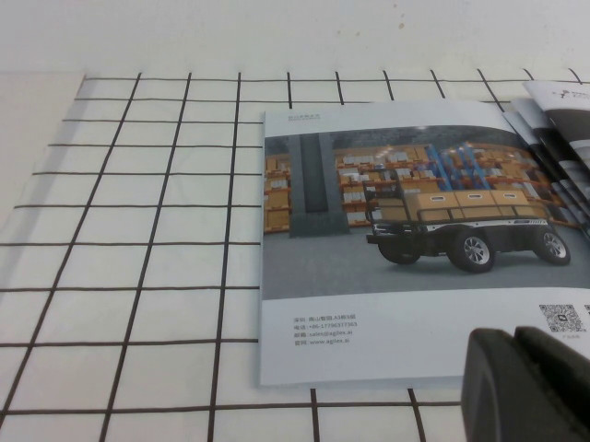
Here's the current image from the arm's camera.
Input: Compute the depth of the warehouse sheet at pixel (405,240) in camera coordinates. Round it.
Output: 0.35 m.
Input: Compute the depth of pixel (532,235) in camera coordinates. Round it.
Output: 0.35 m.
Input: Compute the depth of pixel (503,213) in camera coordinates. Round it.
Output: 0.37 m.
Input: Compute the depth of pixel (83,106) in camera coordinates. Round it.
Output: 0.50 m.
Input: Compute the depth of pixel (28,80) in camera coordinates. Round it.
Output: 0.54 m.
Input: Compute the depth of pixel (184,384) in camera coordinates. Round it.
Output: 0.28 m.
